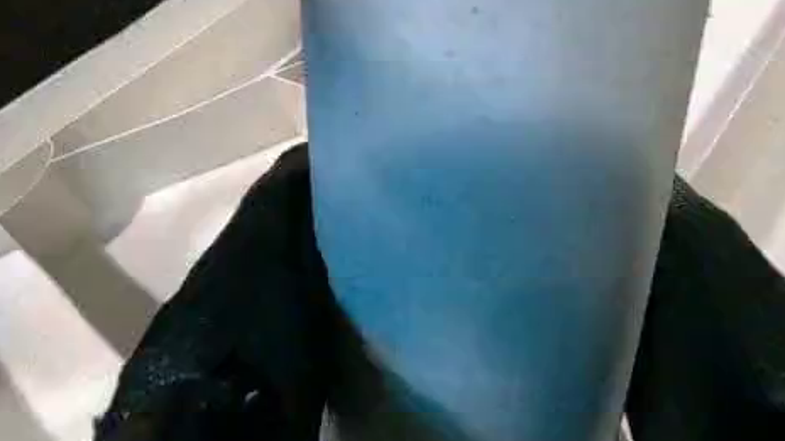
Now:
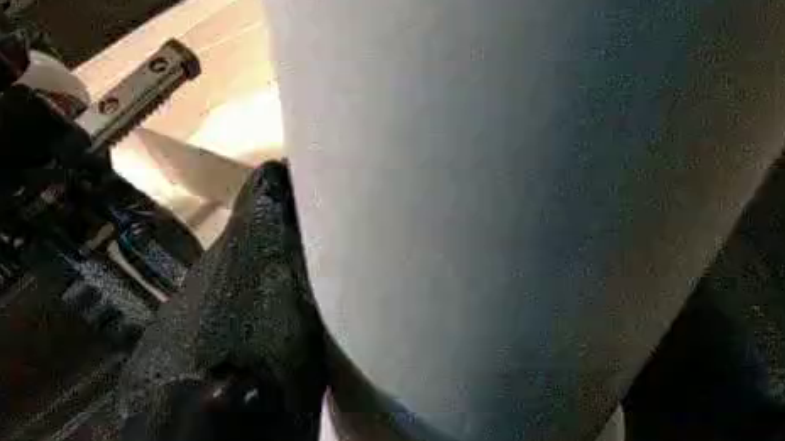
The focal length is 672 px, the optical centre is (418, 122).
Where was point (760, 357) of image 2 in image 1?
on the gripper
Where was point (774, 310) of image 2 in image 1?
on the gripper
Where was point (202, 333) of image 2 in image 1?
on the gripper
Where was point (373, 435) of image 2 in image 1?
on the gripper
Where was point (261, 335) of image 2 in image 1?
on the gripper
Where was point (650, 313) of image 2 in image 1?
on the gripper
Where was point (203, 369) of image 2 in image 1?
on the gripper
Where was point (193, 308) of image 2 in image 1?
on the gripper
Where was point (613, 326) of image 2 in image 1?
on the gripper
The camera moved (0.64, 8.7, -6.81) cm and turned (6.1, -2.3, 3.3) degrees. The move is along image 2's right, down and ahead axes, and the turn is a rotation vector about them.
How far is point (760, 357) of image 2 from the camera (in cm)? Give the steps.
Match in image 1: it moves with the camera, so can't triangulate
Estimated depth ≈ 7.0 cm
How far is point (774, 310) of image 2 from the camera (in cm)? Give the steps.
Match in image 1: it moves with the camera, so can't triangulate
Estimated depth ≈ 7.4 cm
